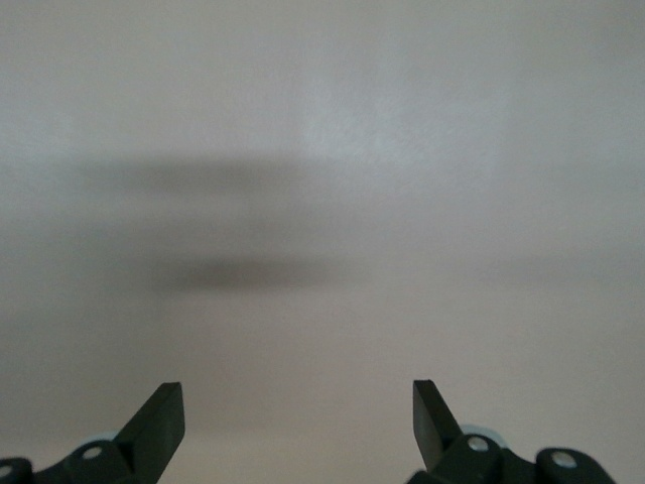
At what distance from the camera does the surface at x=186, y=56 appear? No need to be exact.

about 34 centimetres

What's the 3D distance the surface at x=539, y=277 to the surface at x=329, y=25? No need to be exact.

about 32 centimetres

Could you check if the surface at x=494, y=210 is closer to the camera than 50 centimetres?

yes

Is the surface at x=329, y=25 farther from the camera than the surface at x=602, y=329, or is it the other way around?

the surface at x=602, y=329

